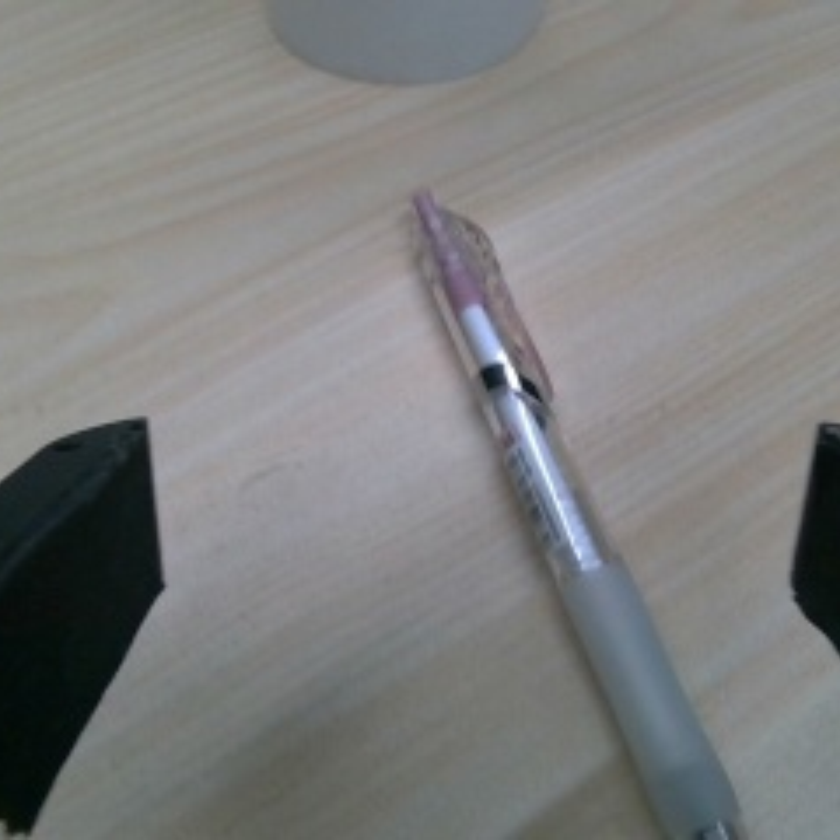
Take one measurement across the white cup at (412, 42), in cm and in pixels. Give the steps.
True size: about 6.7 cm
Edge pixels: (285, 42), (523, 42)
Size in the image = 523 - 285 = 238 px
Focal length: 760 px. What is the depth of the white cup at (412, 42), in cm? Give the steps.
Depth = focal length * true size / size in the image = 760 * 6.7 / 238 = 21.4 cm
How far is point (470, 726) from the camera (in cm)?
11.8
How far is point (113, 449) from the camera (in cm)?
8.5
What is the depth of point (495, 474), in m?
0.143
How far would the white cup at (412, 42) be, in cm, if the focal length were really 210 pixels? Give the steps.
Depth = focal length * true size / size in the image = 210 * 6.7 / 238 = 5.9 cm
